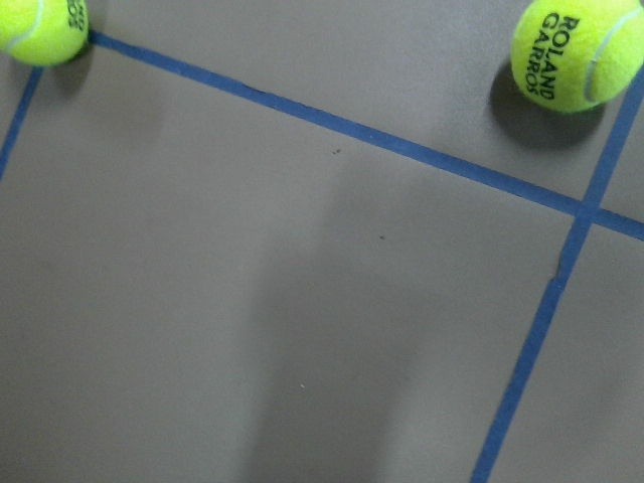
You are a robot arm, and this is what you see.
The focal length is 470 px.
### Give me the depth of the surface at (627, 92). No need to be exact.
Approximately 28 cm

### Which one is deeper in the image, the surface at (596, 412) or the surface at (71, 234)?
The surface at (71, 234)

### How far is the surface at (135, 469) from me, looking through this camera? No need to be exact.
Approximately 33 cm

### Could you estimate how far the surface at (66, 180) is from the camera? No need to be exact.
Approximately 35 cm

